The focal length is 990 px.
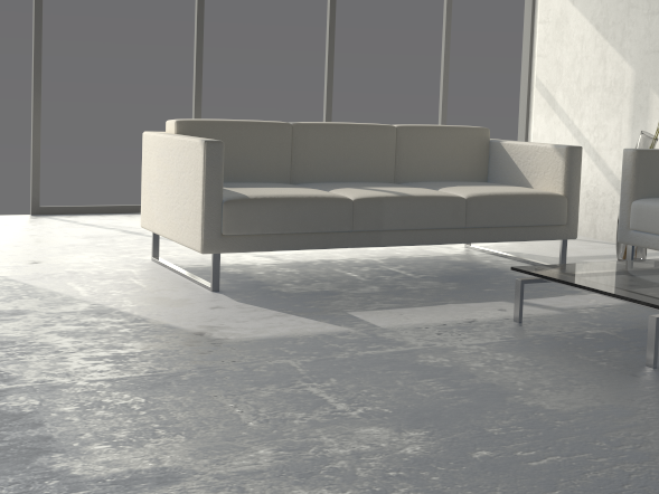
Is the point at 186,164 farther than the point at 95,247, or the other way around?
the point at 95,247

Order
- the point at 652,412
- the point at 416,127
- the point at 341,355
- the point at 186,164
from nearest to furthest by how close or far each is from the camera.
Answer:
the point at 652,412, the point at 341,355, the point at 186,164, the point at 416,127

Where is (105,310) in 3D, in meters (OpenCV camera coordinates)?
(-0.78, 0.22, 3.48)

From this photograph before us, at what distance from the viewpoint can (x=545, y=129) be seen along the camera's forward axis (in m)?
6.28

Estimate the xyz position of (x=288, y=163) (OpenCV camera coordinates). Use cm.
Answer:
(-19, -39, 459)

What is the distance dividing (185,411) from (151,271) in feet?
6.36

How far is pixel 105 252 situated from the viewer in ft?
15.6

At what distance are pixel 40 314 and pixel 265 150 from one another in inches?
59.0

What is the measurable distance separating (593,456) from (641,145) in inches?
120

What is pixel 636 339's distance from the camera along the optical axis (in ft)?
11.0

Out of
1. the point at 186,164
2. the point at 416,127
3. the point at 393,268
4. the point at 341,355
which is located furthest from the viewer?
the point at 416,127

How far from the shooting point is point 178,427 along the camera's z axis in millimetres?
2299

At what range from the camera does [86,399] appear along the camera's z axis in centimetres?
247

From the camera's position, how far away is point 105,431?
2.25 meters

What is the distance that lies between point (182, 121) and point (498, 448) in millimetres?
2527

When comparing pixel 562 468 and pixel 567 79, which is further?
pixel 567 79

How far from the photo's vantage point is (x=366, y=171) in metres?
4.79

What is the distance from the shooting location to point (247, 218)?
387cm

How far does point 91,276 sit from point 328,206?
3.35ft

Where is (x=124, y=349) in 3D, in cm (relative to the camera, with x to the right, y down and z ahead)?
(-61, 30, 297)

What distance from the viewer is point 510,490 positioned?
6.61 ft

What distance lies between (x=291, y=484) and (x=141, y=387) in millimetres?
737
